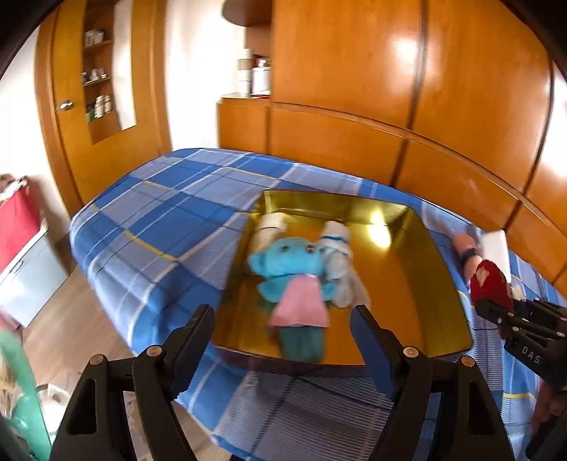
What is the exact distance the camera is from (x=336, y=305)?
24.7 centimetres

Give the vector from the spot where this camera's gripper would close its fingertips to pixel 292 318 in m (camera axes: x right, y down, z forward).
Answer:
(0.010, 0.031, 0.064)

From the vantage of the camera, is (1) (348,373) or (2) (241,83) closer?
(1) (348,373)

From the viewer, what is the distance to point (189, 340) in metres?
0.080

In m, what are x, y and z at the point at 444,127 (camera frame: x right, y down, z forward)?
(0.370, -0.274, 0.336)

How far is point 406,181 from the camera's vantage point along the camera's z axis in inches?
18.52

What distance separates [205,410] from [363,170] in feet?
1.911

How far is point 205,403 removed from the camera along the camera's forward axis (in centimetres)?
16.3

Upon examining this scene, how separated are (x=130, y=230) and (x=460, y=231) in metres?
0.687

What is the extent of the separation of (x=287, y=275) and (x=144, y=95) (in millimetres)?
1729

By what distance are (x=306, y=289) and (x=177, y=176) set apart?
0.465m

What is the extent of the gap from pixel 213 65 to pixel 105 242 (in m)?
1.255

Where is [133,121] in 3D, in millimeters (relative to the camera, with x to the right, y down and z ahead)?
(-1071, -906, 1095)

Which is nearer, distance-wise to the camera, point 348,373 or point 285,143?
point 348,373

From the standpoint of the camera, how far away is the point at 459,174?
377mm

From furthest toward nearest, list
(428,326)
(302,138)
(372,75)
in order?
(302,138), (372,75), (428,326)

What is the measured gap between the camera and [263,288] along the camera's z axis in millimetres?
207

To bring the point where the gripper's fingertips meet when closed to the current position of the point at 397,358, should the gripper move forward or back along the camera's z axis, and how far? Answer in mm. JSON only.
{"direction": "back", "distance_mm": 63}

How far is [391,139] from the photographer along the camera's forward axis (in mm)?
429

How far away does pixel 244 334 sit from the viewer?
0.219 m

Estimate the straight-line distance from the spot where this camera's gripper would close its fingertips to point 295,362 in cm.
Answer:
6.1

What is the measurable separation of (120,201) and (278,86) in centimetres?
50.0

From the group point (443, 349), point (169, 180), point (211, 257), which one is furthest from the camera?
point (169, 180)

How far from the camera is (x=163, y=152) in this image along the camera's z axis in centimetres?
148.3

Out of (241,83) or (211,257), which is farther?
(241,83)

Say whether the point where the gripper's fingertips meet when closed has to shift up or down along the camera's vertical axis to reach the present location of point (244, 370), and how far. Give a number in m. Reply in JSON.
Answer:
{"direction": "down", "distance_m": 0.084}

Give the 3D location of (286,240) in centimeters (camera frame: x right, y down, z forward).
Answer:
(0.5, -0.7, 23.9)
